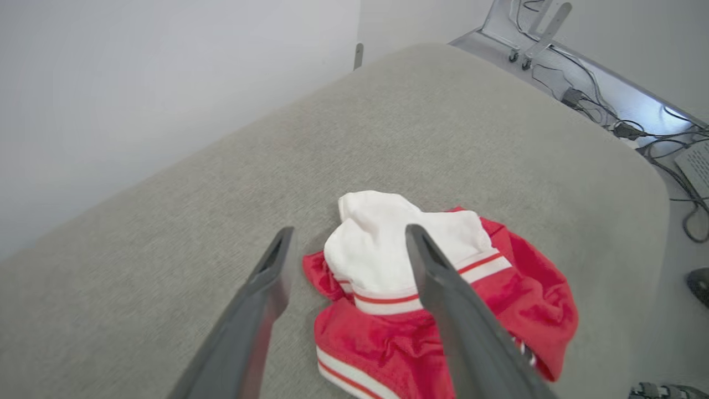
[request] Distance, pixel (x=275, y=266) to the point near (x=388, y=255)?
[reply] 12.2cm
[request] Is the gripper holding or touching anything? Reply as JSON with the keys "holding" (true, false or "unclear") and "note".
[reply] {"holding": false, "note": "The fingers are open and nothing is gripped between them; whether they touch anything is not clear."}
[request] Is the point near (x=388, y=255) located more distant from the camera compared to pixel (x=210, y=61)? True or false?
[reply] false
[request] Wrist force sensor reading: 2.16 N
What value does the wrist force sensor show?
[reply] The wrist force sensor shows 2.16 N.
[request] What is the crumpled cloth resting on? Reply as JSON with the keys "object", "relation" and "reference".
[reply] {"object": "crumpled cloth", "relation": "on", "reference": "grey-beige surface with a rounded edge"}
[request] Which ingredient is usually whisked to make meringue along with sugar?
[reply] Egg whites
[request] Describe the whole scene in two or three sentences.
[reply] A crumpled piece of red and white fabric with striped bands lies on a plain grey-beige surface with a rounded edge. Two dark gripper fingers reach in from the bottom of the view. A pale wall or panel is at the upper left, and cables lie on the floor at the right.
